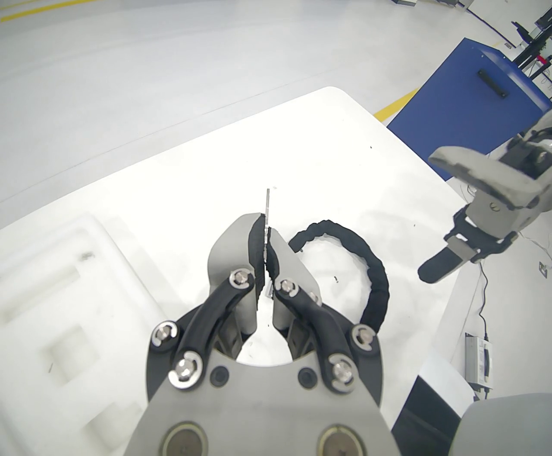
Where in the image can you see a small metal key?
(268, 208)

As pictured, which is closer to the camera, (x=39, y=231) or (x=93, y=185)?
(x=39, y=231)

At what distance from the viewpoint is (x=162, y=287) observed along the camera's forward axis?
0.290 m

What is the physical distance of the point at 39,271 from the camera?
228 millimetres

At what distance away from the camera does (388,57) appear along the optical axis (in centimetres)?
240.0

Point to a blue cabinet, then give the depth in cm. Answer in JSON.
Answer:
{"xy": [465, 98], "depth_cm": 75.3}

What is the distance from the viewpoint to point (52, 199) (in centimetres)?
90.2

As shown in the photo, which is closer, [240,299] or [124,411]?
[240,299]

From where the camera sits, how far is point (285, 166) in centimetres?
44.6

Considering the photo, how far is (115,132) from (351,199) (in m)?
1.299

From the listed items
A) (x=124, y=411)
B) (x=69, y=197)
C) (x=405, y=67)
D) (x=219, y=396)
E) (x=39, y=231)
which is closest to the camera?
(x=219, y=396)

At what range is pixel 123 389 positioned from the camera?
20.8 cm

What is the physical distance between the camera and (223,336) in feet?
0.251

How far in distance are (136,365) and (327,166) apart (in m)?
0.489

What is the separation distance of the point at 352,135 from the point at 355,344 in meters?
0.608

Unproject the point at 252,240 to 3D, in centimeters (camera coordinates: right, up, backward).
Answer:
(-0.6, -0.5, -11.1)

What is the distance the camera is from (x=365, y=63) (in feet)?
7.110

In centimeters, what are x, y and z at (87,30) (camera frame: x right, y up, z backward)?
(-135.1, 153.5, -137.5)

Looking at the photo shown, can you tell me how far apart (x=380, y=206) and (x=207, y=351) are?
0.505 metres
